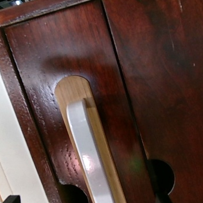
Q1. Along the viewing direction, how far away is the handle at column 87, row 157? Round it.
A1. Somewhere near 16 centimetres.

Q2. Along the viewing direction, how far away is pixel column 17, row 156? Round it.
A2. Somewhere near 20 centimetres.

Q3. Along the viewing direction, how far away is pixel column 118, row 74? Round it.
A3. Somewhere near 19 centimetres.

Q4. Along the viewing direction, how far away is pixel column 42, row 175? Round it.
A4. Somewhere near 20 centimetres.

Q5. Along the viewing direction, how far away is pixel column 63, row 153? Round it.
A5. Somewhere near 20 centimetres.

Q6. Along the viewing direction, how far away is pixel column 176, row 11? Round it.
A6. Somewhere near 18 centimetres.

